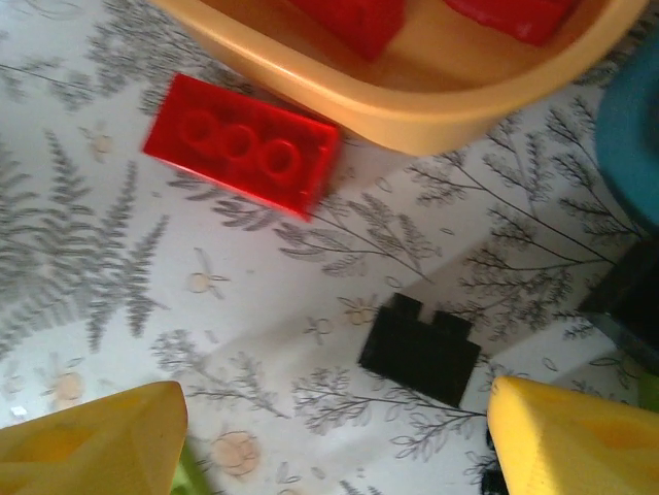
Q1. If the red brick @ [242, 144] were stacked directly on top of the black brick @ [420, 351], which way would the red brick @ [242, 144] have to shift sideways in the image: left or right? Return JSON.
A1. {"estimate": "right"}

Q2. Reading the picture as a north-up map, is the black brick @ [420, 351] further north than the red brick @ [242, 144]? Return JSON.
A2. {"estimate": "no"}

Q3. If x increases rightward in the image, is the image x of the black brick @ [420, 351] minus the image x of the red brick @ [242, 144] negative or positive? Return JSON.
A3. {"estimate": "positive"}

